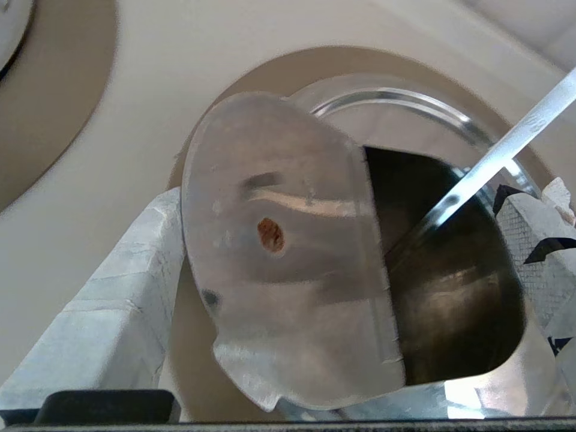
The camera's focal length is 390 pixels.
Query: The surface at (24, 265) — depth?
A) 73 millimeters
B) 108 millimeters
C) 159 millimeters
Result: C) 159 millimeters
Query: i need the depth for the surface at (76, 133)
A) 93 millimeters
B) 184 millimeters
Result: B) 184 millimeters
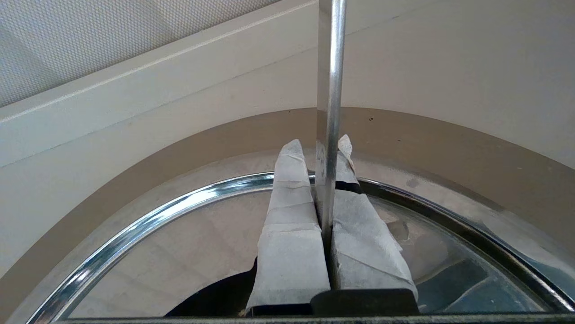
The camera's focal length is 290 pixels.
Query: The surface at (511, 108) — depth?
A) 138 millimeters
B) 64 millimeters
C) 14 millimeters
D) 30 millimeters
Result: A) 138 millimeters
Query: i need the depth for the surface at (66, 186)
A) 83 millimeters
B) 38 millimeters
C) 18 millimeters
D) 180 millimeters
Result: D) 180 millimeters
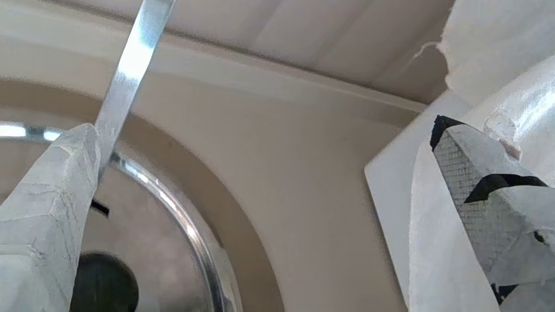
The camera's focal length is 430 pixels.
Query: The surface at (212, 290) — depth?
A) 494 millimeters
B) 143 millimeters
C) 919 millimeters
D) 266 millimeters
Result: D) 266 millimeters
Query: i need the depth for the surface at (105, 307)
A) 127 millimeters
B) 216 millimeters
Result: B) 216 millimeters
